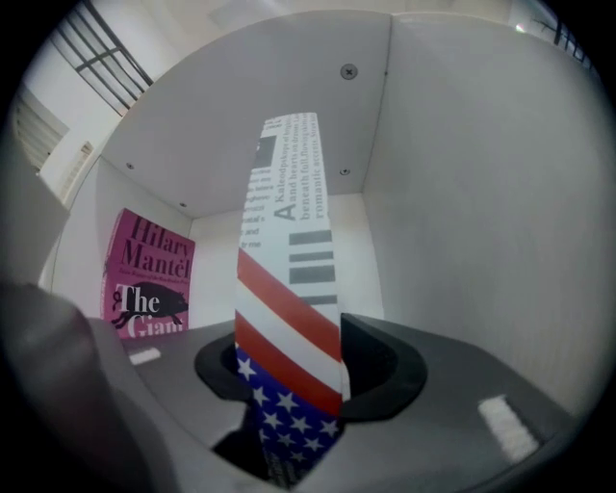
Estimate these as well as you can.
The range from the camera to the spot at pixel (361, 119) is 5 inches.
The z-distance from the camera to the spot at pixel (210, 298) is 9 inches.
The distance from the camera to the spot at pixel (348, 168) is 7 inches.
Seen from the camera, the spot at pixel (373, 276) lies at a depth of 8 inches.
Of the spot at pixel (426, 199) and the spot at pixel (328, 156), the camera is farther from the spot at pixel (328, 156).
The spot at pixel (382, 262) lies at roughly 7 inches from the camera.
